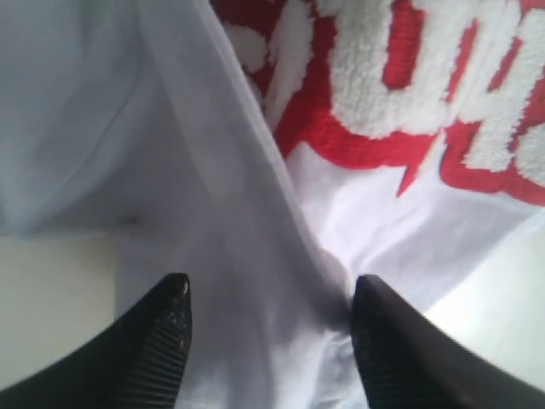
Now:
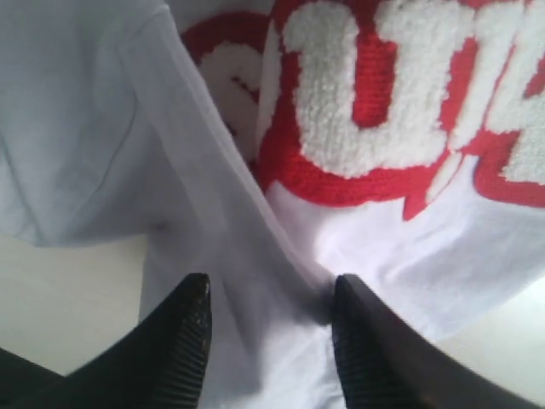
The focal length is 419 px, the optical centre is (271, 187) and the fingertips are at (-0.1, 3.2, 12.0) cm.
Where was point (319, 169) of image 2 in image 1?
[346, 129]
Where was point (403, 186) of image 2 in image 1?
[409, 153]
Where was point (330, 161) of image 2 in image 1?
[359, 121]
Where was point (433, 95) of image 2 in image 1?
[446, 65]
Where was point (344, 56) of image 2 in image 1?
[382, 19]
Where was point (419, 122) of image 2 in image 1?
[434, 89]
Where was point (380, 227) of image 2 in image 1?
[376, 202]
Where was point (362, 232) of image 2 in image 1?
[361, 206]
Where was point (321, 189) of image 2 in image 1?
[345, 150]
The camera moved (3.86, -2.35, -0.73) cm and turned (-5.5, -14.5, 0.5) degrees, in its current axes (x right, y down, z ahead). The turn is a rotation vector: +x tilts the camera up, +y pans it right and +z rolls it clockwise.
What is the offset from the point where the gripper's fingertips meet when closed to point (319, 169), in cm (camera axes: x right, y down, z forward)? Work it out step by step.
Same point in image 1: (346, 129)
Lens distortion: small
With the camera's turn undone = (346, 129) rotated by (5.5, 14.5, -0.5) degrees = (465, 79)
Disparity in x = 465 - 319 = 146 px
Pixels from centre = 465 - 271 = 194 px
Depth = (focal length · move right - pixels from centre · move ahead) / disparity = (419 · 3.86 - 194 · (-0.73)) / 146 = (1617.34 - (-141.62)) / 146 = 1758.96 / 146 = 12.0 cm
Right of the camera = (x - centre x) · depth / focal length = (319 - 271) · 12.0 / 419 = 1.4 cm
Down from the camera = (y - centre y) · depth / focal length = (169 - 187) · 12.0 / 419 = -0.5 cm
Offset = (right, down, depth) - fingertips = (1.4, -0.5, 12.0) - (-0.1, 3.2, 12.0) = (1.5, -3.7, 0.0) cm
Between the fingers? no
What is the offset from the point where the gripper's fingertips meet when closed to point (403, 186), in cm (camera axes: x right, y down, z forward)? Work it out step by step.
Same point in image 1: (409, 153)
Lens distortion: small
With the camera's turn undone = (409, 153) rotated by (5.5, 14.5, -0.5) degrees = (543, 103)
Disparity in x = 543 - 403 = 140 px
Pixels from centre = 543 - 271 = 272 px
Depth = (focal length · move right - pixels from centre · move ahead) / disparity = (419 · 3.86 - 272 · (-0.73)) / 140 = (1617.34 - (-198.56)) / 140 = 1815.9 / 140 = 13.0 cm
Right of the camera = (x - centre x) · depth / focal length = (403 - 271) · 13.0 / 419 = 4.1 cm
Down from the camera = (y - centre y) · depth / focal length = (186 - 187) · 13.0 / 419 = 0.0 cm
Offset = (right, down, depth) - fingertips = (4.1, 0.0, 13.0) - (-0.1, 3.2, 12.0) = (4.2, -3.2, 1.0) cm
Between the fingers? no
